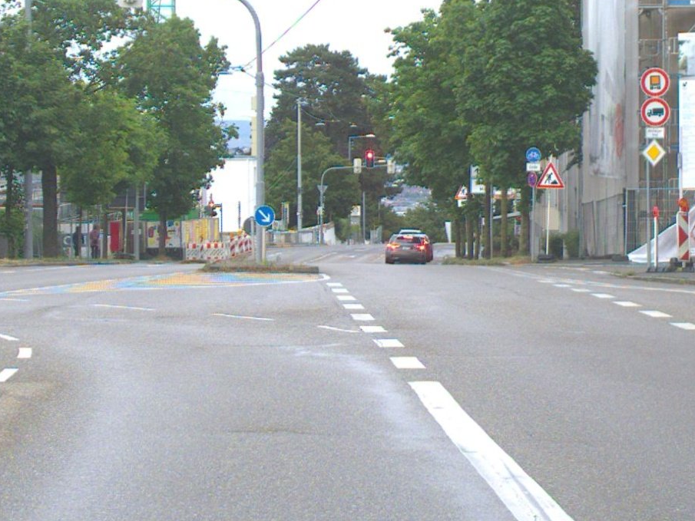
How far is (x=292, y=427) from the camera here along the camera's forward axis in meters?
16.7

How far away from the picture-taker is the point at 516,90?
77045 mm

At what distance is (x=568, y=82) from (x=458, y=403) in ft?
190

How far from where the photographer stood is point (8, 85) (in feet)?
253

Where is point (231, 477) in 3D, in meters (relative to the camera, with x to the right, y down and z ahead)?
(-0.60, 1.12, 13.71)

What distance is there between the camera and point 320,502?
501 inches

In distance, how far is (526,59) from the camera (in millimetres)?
75624

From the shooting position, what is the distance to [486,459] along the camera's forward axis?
1488 centimetres

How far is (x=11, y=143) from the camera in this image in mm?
77769

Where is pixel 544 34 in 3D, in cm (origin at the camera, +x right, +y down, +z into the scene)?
(568, -652, 7619)

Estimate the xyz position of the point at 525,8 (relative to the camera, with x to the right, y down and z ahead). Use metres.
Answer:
(5.18, -7.25, 76.35)

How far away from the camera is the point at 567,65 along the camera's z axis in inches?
2982

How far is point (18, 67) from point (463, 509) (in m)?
65.9

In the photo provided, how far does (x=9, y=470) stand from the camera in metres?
14.1

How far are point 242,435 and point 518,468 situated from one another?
2.34 m
